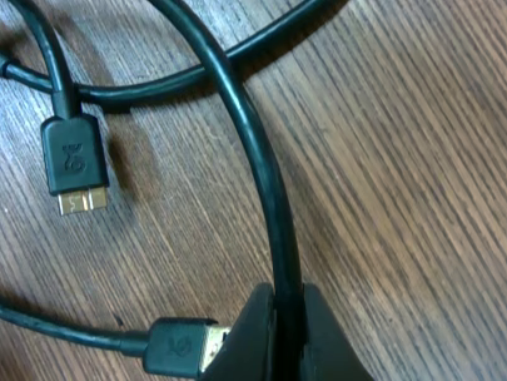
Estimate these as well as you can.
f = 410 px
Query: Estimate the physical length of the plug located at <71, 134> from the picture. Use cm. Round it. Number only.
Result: 3
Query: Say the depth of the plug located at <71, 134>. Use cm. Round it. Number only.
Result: 11
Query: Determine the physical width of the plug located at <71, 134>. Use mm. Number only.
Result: 16
